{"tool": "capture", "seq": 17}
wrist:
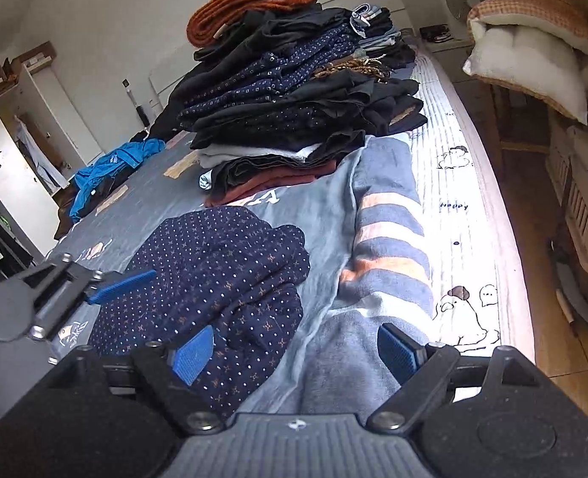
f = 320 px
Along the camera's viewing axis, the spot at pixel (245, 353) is 20.3 cm out.
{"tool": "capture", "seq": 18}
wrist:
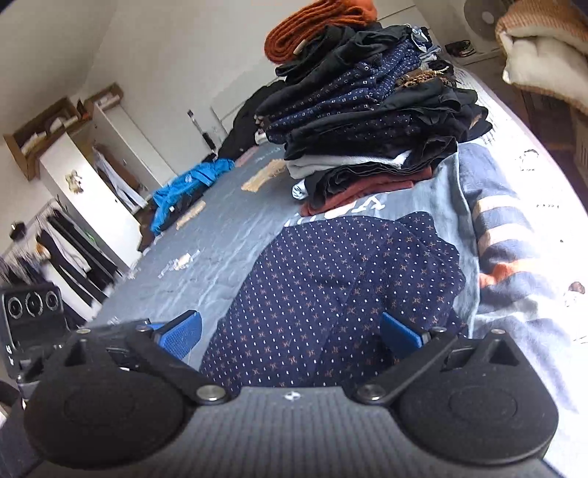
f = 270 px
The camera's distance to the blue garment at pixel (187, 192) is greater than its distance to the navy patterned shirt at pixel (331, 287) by 123.2 cm.
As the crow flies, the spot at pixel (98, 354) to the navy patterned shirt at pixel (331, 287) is 19.2 cm.
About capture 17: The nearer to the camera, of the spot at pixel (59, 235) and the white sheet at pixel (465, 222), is the white sheet at pixel (465, 222).
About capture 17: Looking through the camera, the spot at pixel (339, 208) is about 35.8 cm away.
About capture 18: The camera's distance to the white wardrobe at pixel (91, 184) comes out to 203.6 cm.
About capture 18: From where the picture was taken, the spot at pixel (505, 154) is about 30.3 cm away.
